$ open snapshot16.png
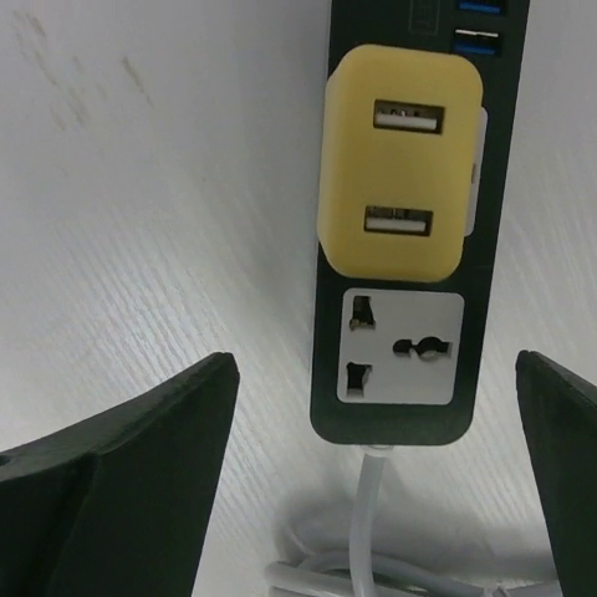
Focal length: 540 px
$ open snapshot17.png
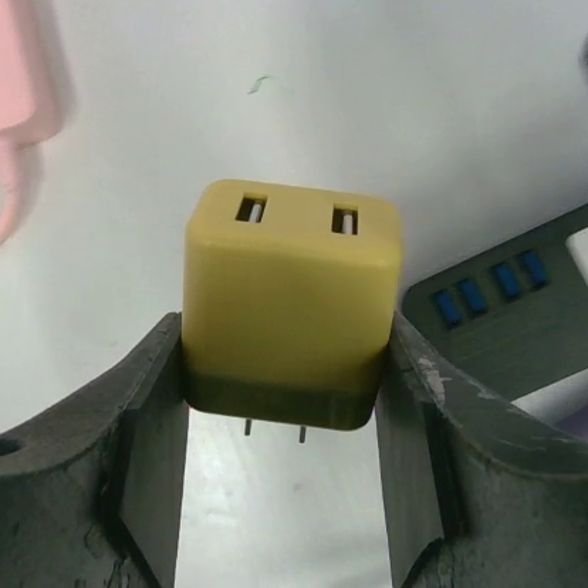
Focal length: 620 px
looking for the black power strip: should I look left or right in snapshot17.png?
right

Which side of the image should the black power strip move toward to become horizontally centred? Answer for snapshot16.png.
left

